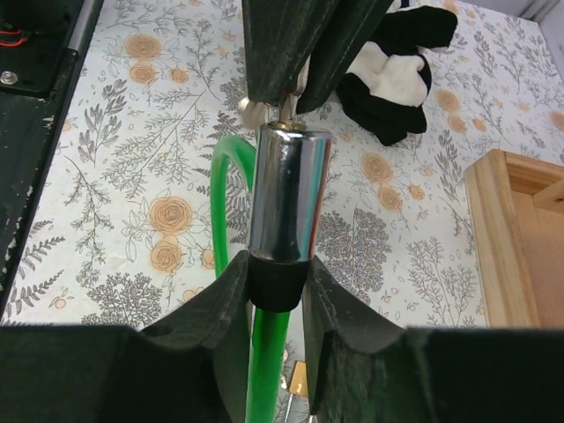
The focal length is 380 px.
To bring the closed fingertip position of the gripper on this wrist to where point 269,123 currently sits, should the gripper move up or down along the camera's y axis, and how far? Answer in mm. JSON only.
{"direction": "up", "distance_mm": 44}

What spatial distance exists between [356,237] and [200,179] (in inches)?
6.73

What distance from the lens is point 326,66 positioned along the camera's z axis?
0.100 metres

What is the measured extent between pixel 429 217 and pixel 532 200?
16.0 cm

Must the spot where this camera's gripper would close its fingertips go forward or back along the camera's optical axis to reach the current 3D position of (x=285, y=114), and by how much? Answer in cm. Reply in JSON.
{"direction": "back", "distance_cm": 4.4}

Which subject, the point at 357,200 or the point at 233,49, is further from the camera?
the point at 233,49

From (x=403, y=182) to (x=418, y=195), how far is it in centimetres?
2.2

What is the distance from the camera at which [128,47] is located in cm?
43.1

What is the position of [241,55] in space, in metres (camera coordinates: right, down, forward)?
(-0.050, -0.192, 0.469)

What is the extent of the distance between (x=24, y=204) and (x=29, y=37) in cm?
18.9

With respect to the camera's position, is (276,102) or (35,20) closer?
(276,102)

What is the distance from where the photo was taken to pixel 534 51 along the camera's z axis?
0.650 m

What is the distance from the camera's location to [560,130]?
0.572m

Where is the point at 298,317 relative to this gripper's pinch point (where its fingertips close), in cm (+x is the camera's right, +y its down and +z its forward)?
(1.6, 7.7, 19.7)

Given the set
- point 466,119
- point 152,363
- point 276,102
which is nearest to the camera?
point 152,363

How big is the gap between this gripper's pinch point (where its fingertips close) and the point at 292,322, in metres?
0.210

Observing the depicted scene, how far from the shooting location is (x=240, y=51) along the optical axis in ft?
1.548

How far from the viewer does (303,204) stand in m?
0.108

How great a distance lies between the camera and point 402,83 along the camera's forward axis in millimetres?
423

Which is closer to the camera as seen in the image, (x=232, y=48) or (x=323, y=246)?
(x=323, y=246)

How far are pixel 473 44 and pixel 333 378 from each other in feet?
2.252

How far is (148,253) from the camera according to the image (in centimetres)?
33.7

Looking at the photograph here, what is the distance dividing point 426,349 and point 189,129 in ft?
1.306

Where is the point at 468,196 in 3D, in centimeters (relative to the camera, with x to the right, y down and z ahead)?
(22.6, -1.9, 46.2)

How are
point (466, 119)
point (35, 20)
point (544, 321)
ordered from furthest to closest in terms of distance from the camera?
point (466, 119) > point (544, 321) > point (35, 20)

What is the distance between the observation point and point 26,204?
32.8 cm

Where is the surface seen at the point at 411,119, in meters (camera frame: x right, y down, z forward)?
(0.150, -0.106, 0.442)
